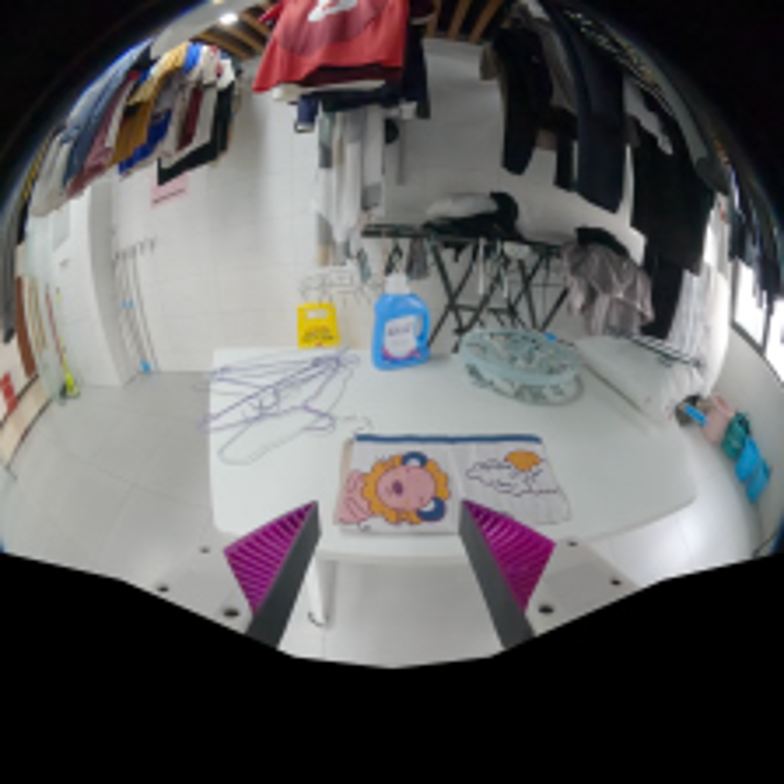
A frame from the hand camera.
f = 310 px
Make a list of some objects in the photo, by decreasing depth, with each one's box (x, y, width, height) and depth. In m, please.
1. black folding rack: [364, 224, 203, 130], 1.747 m
2. yellow box: [298, 301, 42, 49], 1.684 m
3. white folded cloth: [427, 192, 70, 25], 1.250 m
4. blue detergent bottle: [371, 273, 59, 98], 0.729 m
5. light blue plastic basket: [458, 329, 123, 73], 0.721 m
6. purple clothes hanger: [203, 350, 157, 116], 0.677 m
7. cartoon lion zipper pouch: [336, 434, 234, 98], 0.441 m

